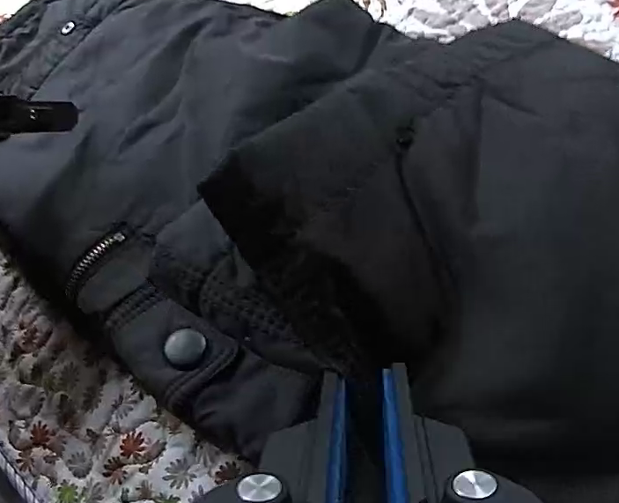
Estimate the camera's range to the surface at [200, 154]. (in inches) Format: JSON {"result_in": 10.4}
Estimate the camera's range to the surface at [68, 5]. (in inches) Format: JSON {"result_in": 16.2}
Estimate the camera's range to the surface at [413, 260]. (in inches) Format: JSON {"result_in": 6.7}
